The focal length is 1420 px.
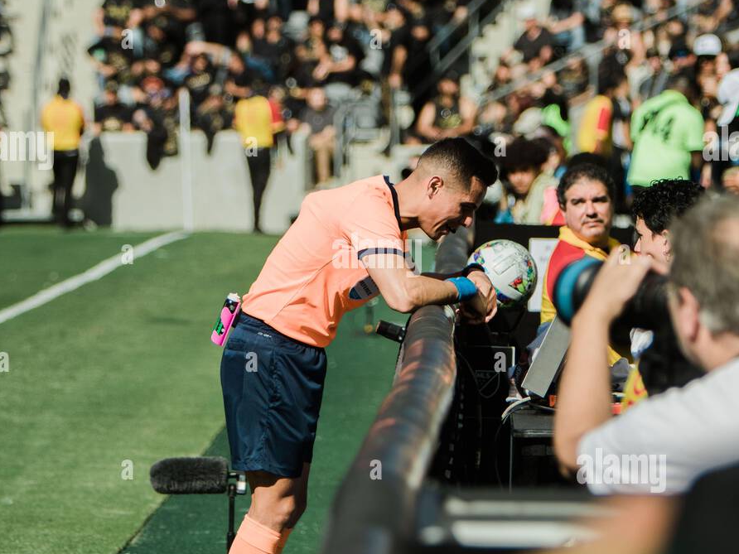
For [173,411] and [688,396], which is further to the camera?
[173,411]

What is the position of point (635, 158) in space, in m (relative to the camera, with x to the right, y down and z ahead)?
(1.85, -0.82, 9.89)

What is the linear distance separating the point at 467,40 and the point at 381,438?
22047mm

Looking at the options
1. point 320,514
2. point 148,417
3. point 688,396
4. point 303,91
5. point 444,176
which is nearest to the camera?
point 688,396

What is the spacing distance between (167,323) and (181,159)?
8.24 m

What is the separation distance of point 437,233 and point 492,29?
1966 centimetres

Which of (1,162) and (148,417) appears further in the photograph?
(1,162)

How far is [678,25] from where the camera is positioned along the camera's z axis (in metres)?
15.7

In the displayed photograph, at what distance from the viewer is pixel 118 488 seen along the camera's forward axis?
8259 millimetres

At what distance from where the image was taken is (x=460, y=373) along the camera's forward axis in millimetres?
4503

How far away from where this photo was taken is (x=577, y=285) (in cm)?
312

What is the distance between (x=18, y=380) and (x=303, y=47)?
503 inches

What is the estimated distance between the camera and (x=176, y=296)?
50.0 ft

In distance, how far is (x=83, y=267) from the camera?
1707 centimetres

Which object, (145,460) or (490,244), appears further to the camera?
(145,460)

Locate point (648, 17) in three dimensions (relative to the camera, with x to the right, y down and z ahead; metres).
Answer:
(3.52, -3.27, 17.94)

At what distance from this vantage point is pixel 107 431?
9740mm

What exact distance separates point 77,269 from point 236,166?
5.15 metres

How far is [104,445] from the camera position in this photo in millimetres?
9340

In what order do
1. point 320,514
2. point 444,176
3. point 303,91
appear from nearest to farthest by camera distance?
point 444,176
point 320,514
point 303,91

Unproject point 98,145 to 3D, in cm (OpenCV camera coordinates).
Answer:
(-418, -203, 2195)

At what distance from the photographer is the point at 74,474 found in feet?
28.2

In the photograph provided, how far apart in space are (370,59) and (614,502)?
71.6 ft
